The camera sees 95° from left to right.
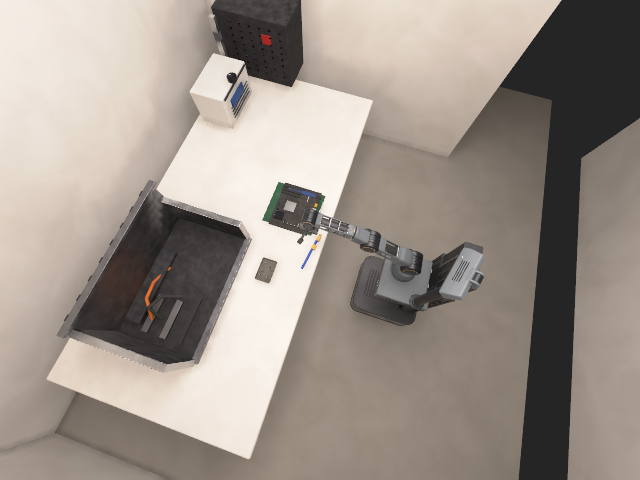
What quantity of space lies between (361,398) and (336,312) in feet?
2.27

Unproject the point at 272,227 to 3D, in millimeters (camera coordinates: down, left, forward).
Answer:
(-86, 326, 2014)

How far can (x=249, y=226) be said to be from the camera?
6.607ft

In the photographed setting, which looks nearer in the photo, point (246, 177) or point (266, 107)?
point (246, 177)

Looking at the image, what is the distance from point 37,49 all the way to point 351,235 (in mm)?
1725

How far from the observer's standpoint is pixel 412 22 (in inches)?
78.97

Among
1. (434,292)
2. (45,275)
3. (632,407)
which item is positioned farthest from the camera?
(632,407)

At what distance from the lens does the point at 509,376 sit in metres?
2.40

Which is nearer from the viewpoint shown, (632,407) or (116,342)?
(116,342)

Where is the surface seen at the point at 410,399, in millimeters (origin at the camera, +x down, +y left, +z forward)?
(1268, -719, 2330)

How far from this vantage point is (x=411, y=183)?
2965 millimetres

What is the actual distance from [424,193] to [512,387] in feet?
5.98

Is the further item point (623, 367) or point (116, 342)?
point (623, 367)

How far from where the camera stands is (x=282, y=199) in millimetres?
2076

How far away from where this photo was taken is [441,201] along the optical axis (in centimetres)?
290.5

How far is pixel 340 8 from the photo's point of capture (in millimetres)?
2072

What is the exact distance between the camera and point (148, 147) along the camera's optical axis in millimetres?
2248

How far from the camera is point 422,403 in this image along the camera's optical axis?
2322 mm

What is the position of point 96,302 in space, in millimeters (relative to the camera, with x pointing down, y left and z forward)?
(325, 1162, 1525)

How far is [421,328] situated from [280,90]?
7.601 feet

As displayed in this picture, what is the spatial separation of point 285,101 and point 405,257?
164.0cm

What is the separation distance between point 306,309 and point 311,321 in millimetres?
110

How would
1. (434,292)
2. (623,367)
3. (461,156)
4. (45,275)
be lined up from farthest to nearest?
(461,156)
(623,367)
(45,275)
(434,292)
